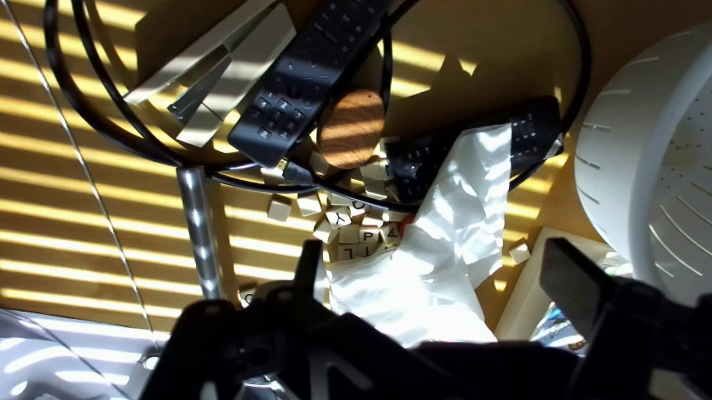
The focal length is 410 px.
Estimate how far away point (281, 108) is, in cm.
32.7
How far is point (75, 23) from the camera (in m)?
0.309
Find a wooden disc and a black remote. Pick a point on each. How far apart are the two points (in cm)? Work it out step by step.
Wooden disc: pixel (352, 126), depth ≈ 33.3 cm
Black remote: pixel (315, 59), depth ≈ 32.0 cm
Offset in the image plane ≈ 5.8 cm
Depth offset = 33.3 - 32.0 = 1.3 cm
Total distance = sqrt(offset in the image plane^2 + depth offset^2) = sqrt(5.8^2 + 1.3^2) = 5.9 cm
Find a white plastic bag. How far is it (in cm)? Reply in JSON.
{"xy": [404, 288], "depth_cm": 39.8}
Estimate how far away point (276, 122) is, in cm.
32.9
